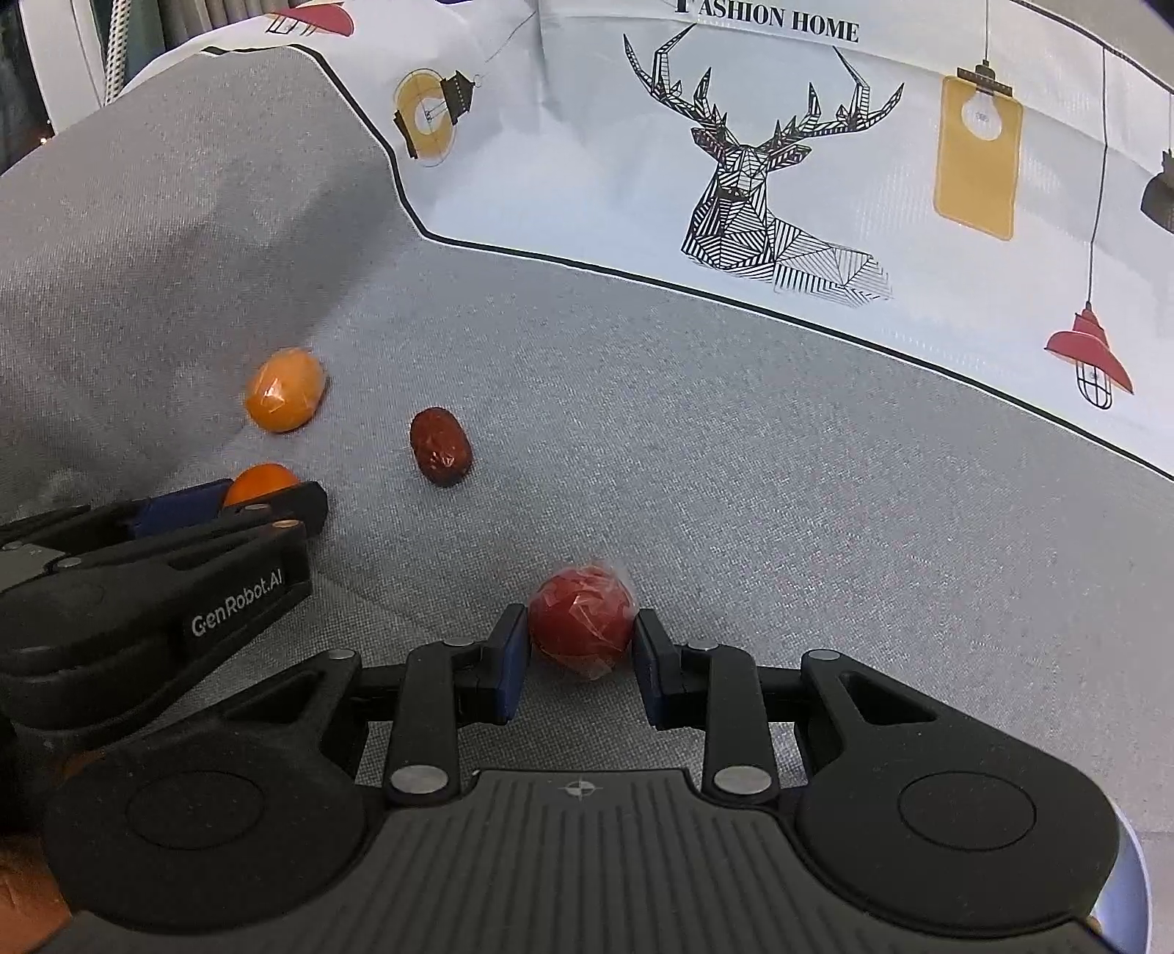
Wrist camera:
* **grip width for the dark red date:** 0.9 inches.
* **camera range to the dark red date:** 7.7 inches.
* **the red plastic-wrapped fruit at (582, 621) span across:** 1.1 inches.
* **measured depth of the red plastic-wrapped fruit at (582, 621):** 5.1 inches.
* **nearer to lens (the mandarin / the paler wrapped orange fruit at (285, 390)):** The mandarin.
